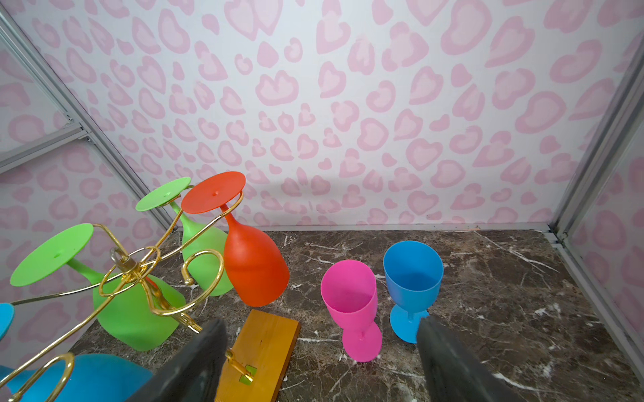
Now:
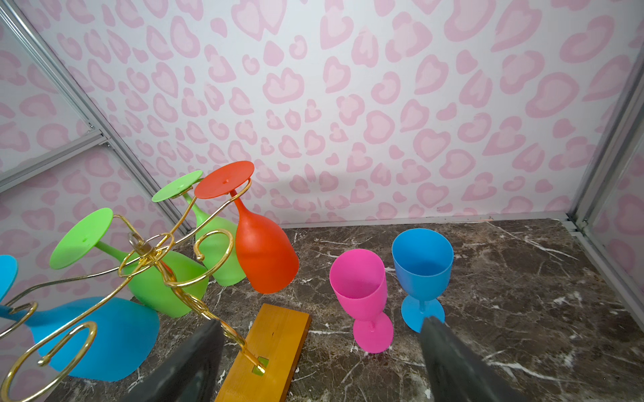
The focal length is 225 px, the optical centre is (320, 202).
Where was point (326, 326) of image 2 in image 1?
[315, 333]
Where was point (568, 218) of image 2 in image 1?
[549, 230]
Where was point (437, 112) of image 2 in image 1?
[430, 123]
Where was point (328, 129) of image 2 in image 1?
[322, 134]
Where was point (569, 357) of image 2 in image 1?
[547, 367]
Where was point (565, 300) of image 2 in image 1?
[545, 312]
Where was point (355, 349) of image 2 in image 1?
[344, 357]
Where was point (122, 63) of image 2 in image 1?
[105, 54]
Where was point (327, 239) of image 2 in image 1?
[318, 244]
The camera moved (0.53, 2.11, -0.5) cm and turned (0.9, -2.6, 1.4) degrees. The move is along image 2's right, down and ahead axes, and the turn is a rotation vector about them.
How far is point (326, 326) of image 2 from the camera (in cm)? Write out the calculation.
Match in image 1: (315, 333)
Lens distortion: small, but non-square pixels can throw off triangulation
Depth ~ 45.6 cm
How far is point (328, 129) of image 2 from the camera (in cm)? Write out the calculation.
Match in image 1: (322, 134)
Lens distortion: small
Without the rotation = (322, 134) rotated by (-0.9, 2.6, -1.4) degrees = (331, 138)
Disparity in y = 138 - 129 = 9 px, too small to triangulate
Depth ~ 54.0 cm
